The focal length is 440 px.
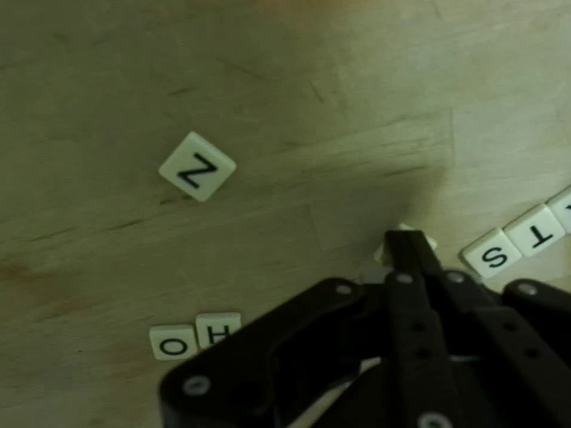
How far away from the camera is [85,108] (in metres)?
0.140

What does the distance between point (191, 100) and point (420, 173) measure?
0.270 feet

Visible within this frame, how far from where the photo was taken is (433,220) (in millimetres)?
166

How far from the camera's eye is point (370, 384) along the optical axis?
8.7 centimetres

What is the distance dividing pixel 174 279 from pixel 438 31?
0.431 feet

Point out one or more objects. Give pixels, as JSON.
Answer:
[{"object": "letter tile", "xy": [379, 255]}]

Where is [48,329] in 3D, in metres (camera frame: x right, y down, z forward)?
(-0.099, 0.048, 0.192)

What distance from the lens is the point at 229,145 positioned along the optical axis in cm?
14.8

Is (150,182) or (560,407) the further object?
(150,182)

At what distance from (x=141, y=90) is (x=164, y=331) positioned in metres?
0.102

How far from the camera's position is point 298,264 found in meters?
0.177

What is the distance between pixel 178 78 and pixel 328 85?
0.046m

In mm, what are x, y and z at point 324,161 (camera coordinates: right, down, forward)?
(14, -18, 152)

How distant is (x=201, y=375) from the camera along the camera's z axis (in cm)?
9.0

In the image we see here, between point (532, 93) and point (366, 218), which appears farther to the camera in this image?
point (366, 218)

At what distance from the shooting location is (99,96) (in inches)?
5.45

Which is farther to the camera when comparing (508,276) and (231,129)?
(508,276)

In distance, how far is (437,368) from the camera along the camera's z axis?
0.080m
